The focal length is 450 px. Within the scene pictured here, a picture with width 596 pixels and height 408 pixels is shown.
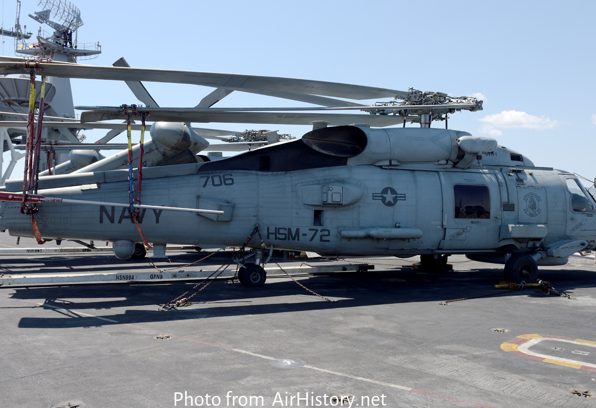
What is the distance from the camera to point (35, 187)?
10.4 m

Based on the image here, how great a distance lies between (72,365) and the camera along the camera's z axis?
19.9 feet

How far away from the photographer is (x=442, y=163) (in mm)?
13801

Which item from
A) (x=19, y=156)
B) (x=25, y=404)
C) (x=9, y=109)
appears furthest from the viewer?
(x=9, y=109)

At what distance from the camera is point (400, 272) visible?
16.7 meters

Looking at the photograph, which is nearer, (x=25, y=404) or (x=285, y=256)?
(x=25, y=404)

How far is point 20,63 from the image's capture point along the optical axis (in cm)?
930

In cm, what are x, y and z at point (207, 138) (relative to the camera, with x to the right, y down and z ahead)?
(-497, -363, 2483)

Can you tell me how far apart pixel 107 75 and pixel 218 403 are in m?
7.72

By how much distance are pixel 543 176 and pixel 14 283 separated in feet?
51.0

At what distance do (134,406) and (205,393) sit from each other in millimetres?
808

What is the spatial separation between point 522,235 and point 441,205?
2.80m

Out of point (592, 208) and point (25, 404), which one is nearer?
point (25, 404)

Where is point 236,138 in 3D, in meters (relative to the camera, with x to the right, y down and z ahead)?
(-3.65, -3.93, 26.93)

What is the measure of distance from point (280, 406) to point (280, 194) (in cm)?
806

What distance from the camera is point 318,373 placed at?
5.98m

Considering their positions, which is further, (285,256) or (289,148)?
(285,256)

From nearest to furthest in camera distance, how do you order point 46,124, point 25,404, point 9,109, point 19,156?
point 25,404 < point 46,124 < point 19,156 < point 9,109

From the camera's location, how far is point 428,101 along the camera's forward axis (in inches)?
541

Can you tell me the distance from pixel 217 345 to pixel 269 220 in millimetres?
5609

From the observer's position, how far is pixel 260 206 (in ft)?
40.9

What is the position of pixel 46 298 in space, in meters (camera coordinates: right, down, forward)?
(-5.90, 2.21, 10.45)

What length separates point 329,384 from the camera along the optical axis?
5628mm
